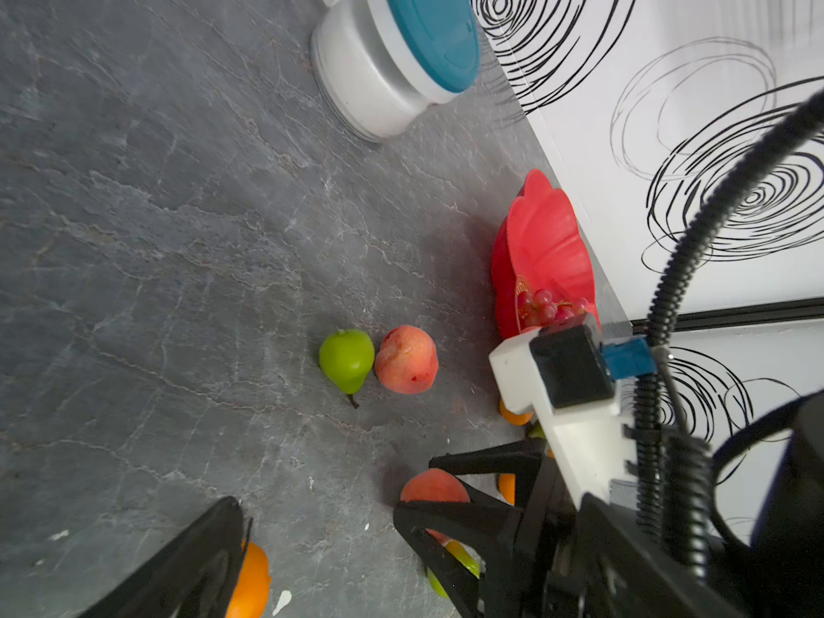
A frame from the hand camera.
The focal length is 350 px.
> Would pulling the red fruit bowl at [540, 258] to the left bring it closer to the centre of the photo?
Yes
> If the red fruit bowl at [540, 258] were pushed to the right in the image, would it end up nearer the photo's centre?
No
